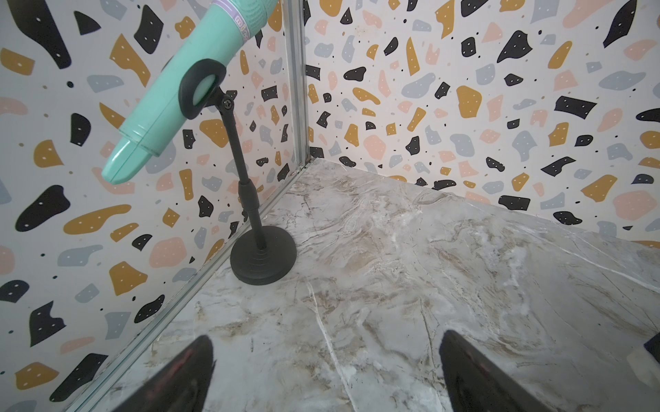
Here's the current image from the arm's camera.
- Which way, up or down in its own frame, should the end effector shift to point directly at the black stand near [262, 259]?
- Down
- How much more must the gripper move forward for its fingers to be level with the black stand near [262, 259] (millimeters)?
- 250 mm
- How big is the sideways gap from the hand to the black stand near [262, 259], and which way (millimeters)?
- Left: 107 mm
